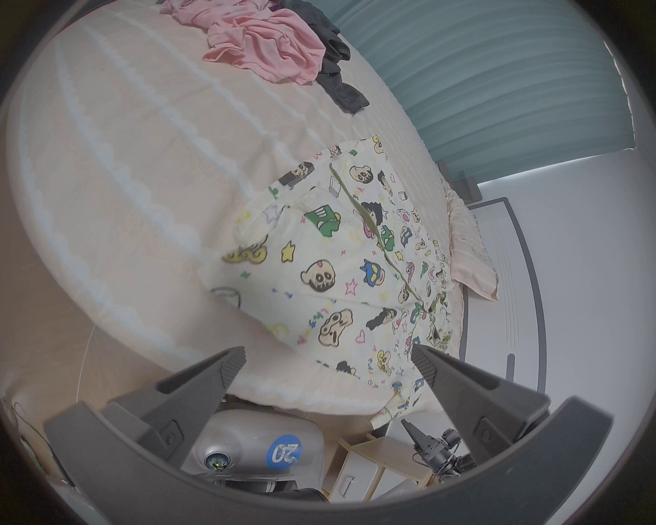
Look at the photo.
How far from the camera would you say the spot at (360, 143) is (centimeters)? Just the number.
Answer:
31.7
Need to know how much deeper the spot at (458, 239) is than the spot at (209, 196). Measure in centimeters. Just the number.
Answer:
61.9
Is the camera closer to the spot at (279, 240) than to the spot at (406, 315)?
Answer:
yes
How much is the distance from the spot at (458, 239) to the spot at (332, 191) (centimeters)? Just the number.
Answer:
82.4
